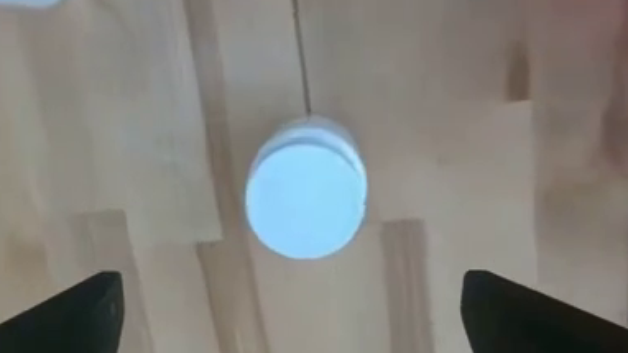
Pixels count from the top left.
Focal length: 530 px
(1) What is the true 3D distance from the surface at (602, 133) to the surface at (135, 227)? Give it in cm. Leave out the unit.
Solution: 19.8
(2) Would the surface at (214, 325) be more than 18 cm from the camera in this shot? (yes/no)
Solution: Yes.
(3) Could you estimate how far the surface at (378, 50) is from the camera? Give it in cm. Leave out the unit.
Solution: 21.9
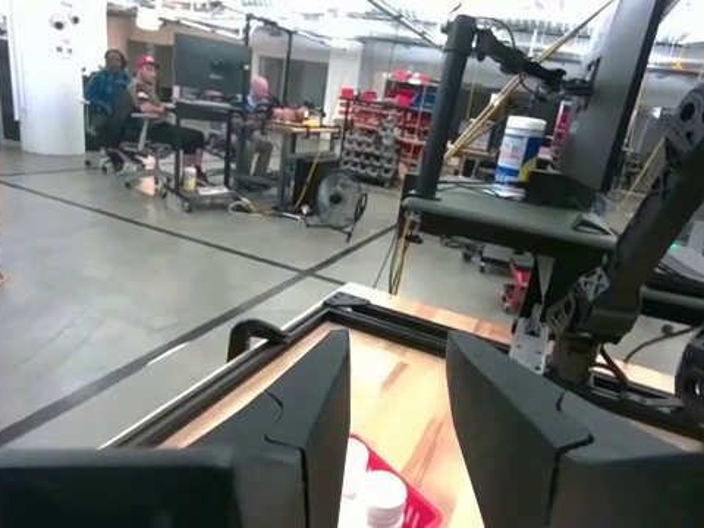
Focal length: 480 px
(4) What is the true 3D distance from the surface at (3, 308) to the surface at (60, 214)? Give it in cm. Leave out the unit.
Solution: 168.9
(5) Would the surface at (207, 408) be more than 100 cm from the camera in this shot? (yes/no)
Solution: No.
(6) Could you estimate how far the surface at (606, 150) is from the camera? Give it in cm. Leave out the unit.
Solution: 94.4
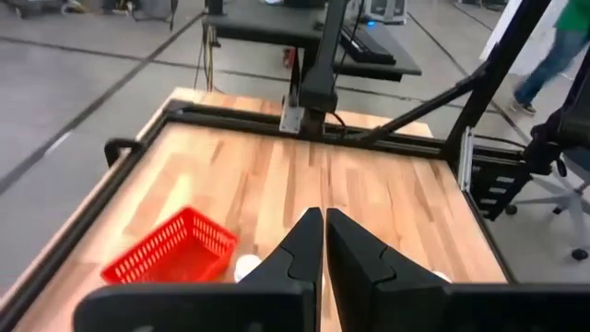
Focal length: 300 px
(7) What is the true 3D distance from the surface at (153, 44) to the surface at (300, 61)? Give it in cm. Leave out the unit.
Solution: 286.2
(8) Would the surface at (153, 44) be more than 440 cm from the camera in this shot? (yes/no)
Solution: No.
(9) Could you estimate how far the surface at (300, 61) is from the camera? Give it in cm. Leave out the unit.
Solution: 101.1
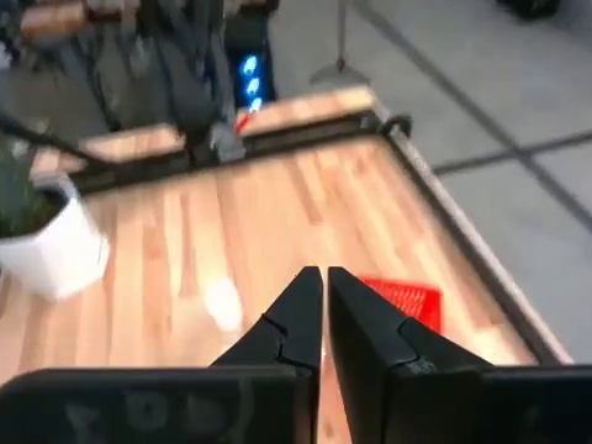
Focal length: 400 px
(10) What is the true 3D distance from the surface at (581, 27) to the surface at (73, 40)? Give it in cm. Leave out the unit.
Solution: 343.6
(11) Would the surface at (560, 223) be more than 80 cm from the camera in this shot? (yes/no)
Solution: Yes.
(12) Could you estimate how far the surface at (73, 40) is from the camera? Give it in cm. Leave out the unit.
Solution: 151.3
